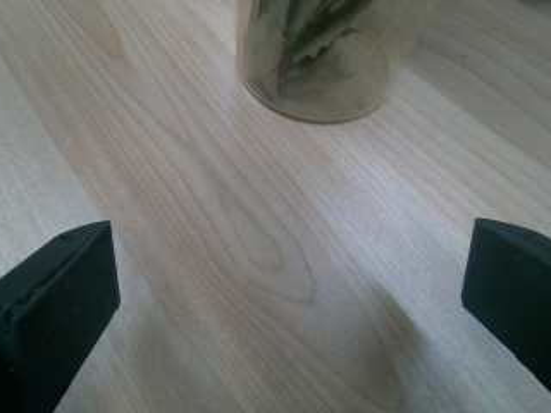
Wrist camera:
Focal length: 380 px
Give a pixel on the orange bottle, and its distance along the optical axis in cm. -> I can't tell, because I don't see any orange bottle.
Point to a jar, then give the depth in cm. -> (326, 55), 11.5cm
